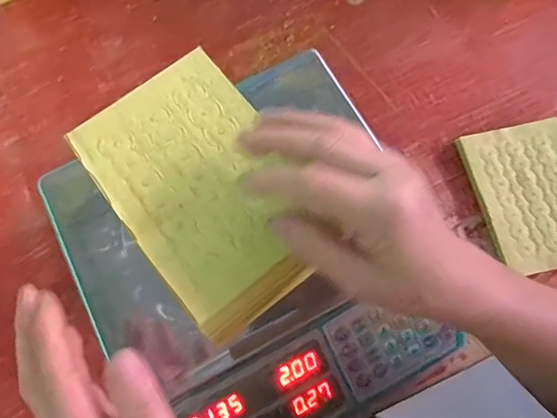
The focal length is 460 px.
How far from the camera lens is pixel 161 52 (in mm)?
551

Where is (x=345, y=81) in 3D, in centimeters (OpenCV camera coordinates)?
(8.1, -15.7, 55.2)

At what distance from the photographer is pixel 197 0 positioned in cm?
57.2

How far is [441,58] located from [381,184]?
0.387m

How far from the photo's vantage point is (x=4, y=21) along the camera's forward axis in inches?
21.79

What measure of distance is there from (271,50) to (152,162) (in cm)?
31.4

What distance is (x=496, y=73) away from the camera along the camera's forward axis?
1.824ft

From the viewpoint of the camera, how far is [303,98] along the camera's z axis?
0.427 m

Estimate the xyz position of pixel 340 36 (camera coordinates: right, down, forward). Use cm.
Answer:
(7.7, -22.1, 56.9)

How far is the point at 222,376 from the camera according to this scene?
1.267ft

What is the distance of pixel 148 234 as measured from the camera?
11.40 inches

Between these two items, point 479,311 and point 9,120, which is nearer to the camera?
point 479,311

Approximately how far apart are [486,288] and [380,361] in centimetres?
17.6

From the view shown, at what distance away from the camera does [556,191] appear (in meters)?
0.517

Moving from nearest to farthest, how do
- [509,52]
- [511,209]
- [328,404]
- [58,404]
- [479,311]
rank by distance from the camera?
[58,404], [479,311], [328,404], [511,209], [509,52]

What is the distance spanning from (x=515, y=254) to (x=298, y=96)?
28.2 centimetres

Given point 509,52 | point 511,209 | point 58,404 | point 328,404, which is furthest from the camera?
point 509,52

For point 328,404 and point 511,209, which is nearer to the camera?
point 328,404

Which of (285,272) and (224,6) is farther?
(224,6)

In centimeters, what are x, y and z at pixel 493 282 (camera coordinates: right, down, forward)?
(12.6, 4.2, 28.4)

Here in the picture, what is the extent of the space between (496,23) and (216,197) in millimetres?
476

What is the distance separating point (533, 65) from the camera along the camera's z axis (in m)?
0.560

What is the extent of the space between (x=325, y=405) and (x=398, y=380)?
0.077 meters
